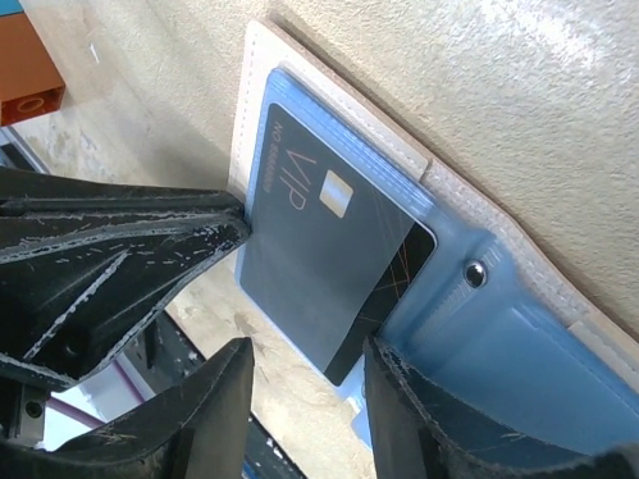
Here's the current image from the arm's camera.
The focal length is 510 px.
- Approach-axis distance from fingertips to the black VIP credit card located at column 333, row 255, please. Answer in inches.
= 0.5
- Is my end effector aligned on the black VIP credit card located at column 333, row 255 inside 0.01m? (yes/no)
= no
